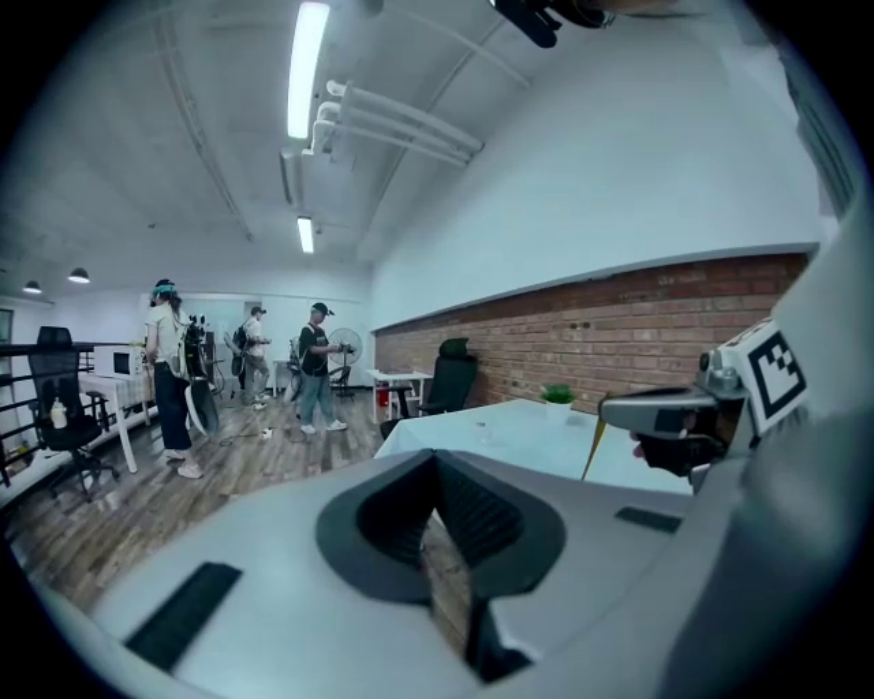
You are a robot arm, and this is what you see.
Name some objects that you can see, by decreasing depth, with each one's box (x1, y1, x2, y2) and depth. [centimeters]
- black office chair: [329, 366, 354, 400], 368.0 cm
- fluorescent ceiling light: [298, 217, 314, 254], 259.7 cm
- white desk: [366, 369, 433, 423], 196.6 cm
- black office chair: [380, 340, 478, 440], 157.2 cm
- green potted plant: [541, 384, 575, 425], 76.0 cm
- white desk: [377, 400, 691, 493], 69.8 cm

